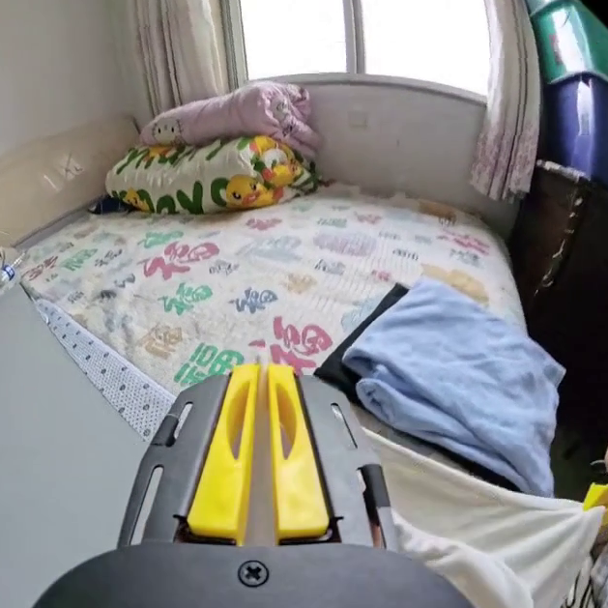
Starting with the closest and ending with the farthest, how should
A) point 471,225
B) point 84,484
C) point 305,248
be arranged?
point 84,484
point 305,248
point 471,225

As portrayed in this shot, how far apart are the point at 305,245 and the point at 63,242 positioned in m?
1.891

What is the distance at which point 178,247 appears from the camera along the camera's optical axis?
4.142ft

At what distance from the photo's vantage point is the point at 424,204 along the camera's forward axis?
1970mm

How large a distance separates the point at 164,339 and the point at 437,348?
77.5 centimetres

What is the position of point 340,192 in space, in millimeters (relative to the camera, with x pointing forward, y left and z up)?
(2073, -301, 869)

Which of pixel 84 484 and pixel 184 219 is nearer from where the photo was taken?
pixel 84 484

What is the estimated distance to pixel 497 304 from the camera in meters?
0.959

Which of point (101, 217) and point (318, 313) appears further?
point (101, 217)

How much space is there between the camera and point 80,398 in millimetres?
537

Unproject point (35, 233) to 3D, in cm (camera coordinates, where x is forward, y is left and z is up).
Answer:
(177.7, 252.2, 86.5)

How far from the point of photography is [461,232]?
62.81 inches

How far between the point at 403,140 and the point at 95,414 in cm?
250.7

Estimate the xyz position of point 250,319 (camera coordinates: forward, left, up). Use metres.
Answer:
(0.827, 0.163, -0.046)

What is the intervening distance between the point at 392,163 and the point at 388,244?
1180 mm

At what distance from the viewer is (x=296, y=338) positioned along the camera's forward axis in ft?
2.510

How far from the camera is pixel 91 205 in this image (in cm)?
226.3

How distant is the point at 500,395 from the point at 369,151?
2104mm

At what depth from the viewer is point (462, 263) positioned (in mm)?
1225

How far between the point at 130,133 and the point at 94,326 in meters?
3.111

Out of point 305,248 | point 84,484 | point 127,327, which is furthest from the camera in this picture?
point 305,248

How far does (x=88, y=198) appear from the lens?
2260 mm

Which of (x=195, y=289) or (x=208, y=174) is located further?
(x=208, y=174)
